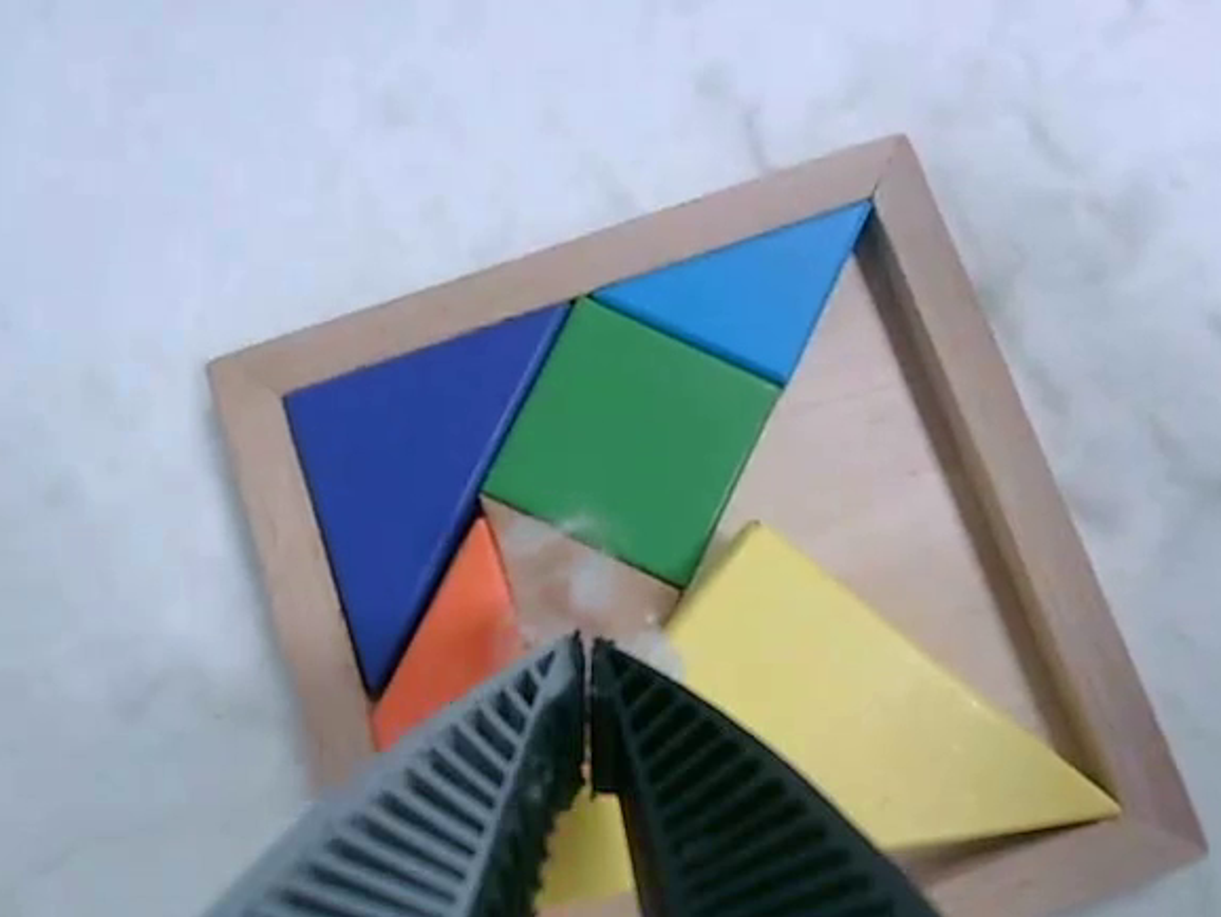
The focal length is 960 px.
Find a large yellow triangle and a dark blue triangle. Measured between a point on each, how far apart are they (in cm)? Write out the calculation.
Large yellow triangle: at (869, 700), depth ~ 13.3 cm
Dark blue triangle: at (406, 444), depth ~ 14.3 cm
Difference across the image ~ 7.5 cm
Depth difference = 14.3 - 13.3 = 1.0 cm
Distance = sqrt(difference across the image**2 + depth difference**2) = sqrt(7.5**2 + 1.0**2) = 7.6 cm
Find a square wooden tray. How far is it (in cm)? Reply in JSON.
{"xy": [989, 501], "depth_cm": 14.3}
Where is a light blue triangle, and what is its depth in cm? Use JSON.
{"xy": [746, 288], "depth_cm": 14.5}
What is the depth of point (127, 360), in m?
0.155
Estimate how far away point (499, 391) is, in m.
0.143
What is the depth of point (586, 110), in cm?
15.8
